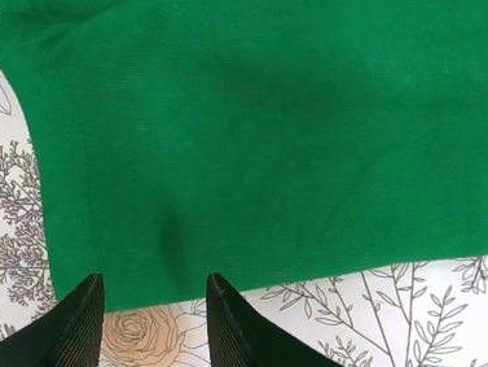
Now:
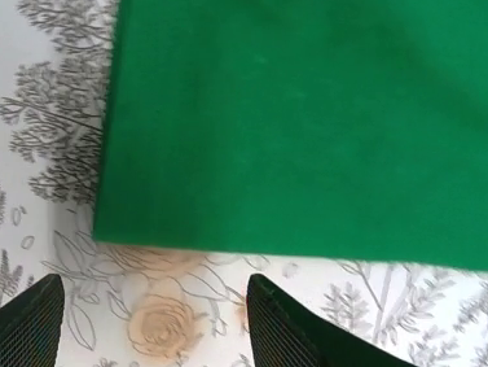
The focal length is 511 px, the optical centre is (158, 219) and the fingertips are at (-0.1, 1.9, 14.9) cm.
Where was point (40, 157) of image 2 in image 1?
[30, 300]
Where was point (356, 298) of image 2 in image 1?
[354, 350]
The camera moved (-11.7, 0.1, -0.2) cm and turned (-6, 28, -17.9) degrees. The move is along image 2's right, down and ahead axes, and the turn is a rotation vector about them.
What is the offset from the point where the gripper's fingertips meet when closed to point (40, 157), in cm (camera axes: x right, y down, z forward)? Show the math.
Same point in image 1: (30, 300)
Lens distortion: small
Corrected for the turn = (30, 300) rotated by (6, -28, 17.9) degrees = (-314, 159)
Disparity in x = -314 - 40 = -354 px
Pixels from centre = -314 - 158 = -472 px
Depth = (focal length * move right - pixels from centre * move ahead) / disparity = (511 * (-11.7) - (-472) * (-0.2)) / (-354) = (-5978.7 - 94.4) / (-354) = -6073.1 / (-354) = 17.2 cm
Right of the camera = (x - centre x) * depth / focal length = (40 - 158) * 17.2 / 511 = -4.0 cm
Down from the camera = (y - centre y) * depth / focal length = (157 - 219) * 17.2 / 511 = -2.1 cm
Offset = (right, down, depth) - fingertips = (-4.0, -2.1, 17.2) - (-0.1, 1.9, 14.9) = (-3.9, -4.0, 2.3) cm
Would the fingertips close on that exact spot? no
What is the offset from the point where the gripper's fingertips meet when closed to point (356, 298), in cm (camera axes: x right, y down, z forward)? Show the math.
Same point in image 1: (354, 350)
Lens distortion: small
Corrected for the turn = (354, 350) rotated by (6, -28, 17.9) degrees = (59, 302)
Disparity in x = 59 - 356 = -297 px
Pixels from centre = 59 - 158 = -99 px
Depth = (focal length * move right - pixels from centre * move ahead) / disparity = (511 * (-11.7) - (-99) * (-0.2)) / (-297) = (-5978.7 - 19.8) / (-297) = -5998.5 / (-297) = 20.2 cm
Right of the camera = (x - centre x) * depth / focal length = (356 - 158) * 20.2 / 511 = 7.8 cm
Down from the camera = (y - centre y) * depth / focal length = (298 - 219) * 20.2 / 511 = 3.1 cm
Offset = (right, down, depth) - fingertips = (7.8, 3.1, 20.2) - (-0.1, 1.9, 14.9) = (7.9, 1.2, 5.3) cm
Would the fingertips close on that exact spot? no
